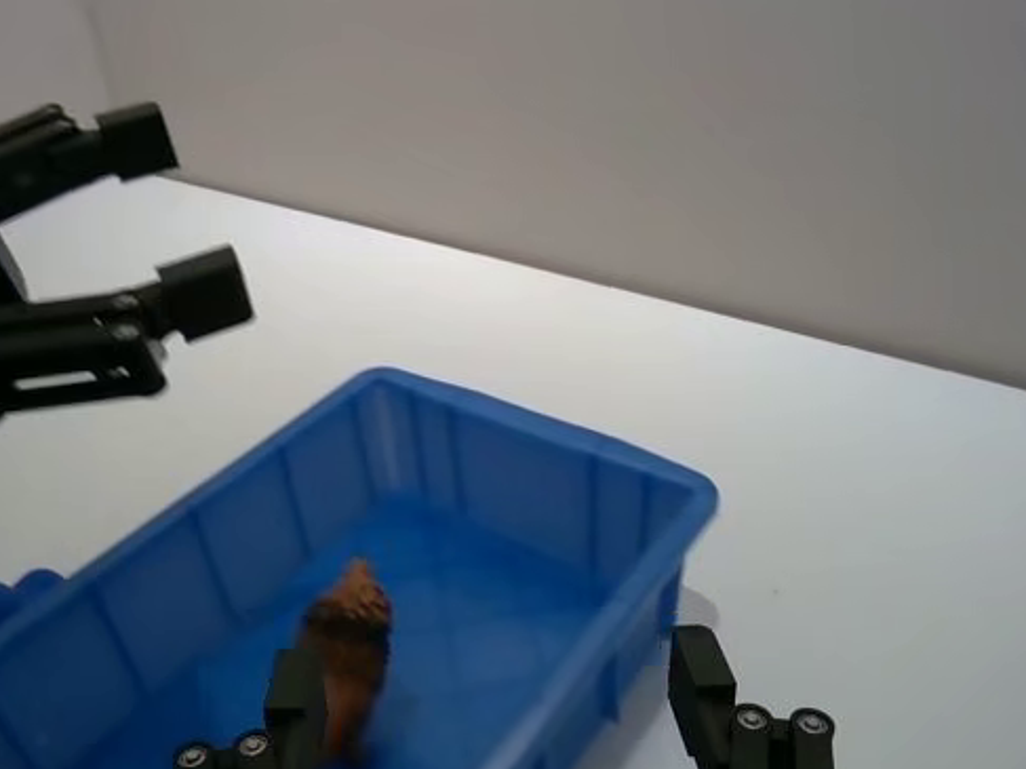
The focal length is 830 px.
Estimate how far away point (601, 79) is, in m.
0.53
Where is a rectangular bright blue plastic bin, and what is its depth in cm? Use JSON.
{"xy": [529, 445], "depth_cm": 35.7}
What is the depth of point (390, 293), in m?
0.61
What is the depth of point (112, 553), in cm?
30.9
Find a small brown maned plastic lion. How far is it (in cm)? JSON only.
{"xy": [354, 647], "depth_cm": 28.9}
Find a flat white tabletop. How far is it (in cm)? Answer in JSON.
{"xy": [898, 513], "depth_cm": 39.6}
